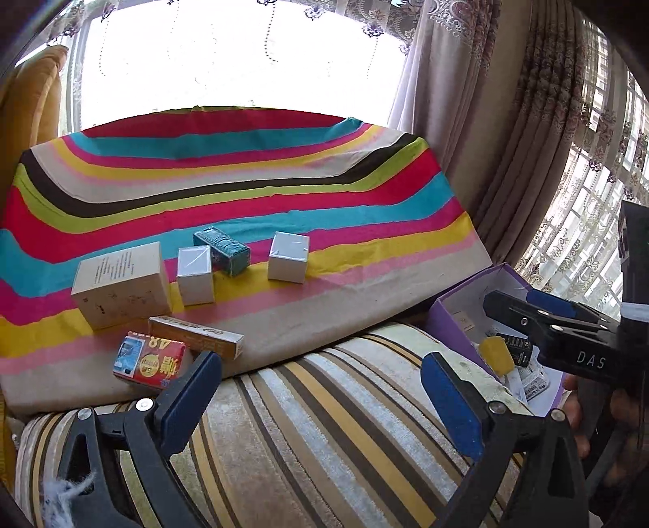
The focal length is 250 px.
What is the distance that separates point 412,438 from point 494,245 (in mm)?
1080

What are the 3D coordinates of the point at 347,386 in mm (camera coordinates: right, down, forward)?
(20, 74, 165)

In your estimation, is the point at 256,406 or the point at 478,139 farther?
the point at 478,139

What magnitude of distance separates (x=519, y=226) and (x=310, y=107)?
2.995ft

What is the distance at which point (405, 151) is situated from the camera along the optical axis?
518 mm

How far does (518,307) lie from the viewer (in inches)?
4.98

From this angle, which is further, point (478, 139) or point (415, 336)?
point (478, 139)

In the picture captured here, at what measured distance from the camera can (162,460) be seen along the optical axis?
4.2 centimetres

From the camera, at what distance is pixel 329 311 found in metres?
0.253

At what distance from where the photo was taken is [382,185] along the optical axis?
53.8 cm

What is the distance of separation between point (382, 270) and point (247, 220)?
0.663 ft

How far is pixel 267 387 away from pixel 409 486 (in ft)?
0.389

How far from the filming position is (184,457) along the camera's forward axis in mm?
101

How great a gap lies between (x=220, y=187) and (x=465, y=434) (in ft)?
1.592

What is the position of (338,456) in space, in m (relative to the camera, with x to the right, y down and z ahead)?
(0.010, 0.096, 0.112)

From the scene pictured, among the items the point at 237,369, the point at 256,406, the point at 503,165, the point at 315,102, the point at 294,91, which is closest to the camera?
the point at 256,406

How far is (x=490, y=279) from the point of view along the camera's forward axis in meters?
0.437

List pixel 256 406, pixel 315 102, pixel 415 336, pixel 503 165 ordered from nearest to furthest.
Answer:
pixel 256 406, pixel 415 336, pixel 315 102, pixel 503 165

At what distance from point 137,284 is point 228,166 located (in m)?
0.435

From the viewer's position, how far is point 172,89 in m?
0.423

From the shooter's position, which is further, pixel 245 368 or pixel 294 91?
pixel 294 91

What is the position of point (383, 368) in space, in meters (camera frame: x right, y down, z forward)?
(0.049, 0.067, 0.182)

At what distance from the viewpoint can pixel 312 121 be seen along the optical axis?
0.631 metres
